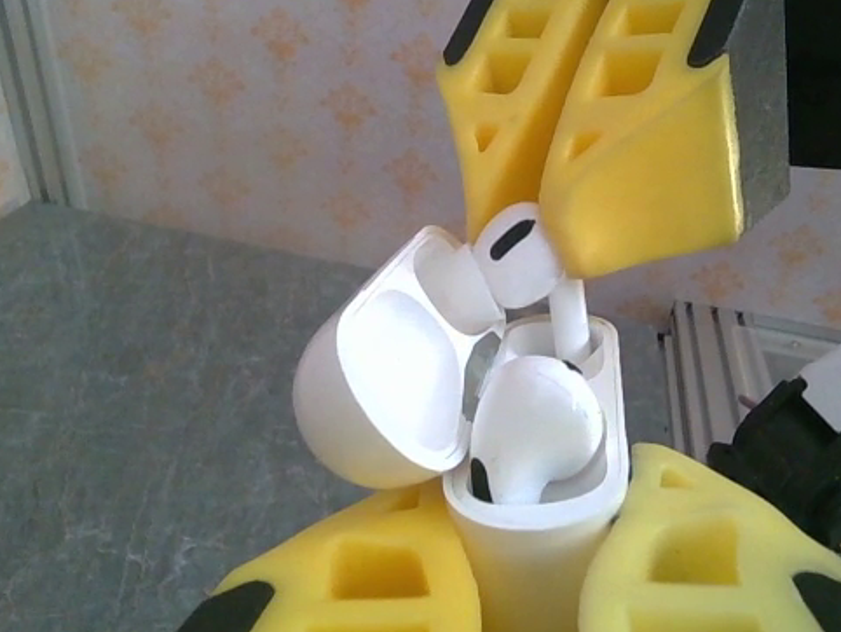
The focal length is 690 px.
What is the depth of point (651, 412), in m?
0.625
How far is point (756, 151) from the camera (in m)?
0.117
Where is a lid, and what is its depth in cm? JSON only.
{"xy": [381, 370], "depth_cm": 7.5}
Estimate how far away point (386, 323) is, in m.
0.082
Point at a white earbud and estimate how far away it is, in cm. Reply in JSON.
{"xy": [540, 418], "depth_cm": 7.5}
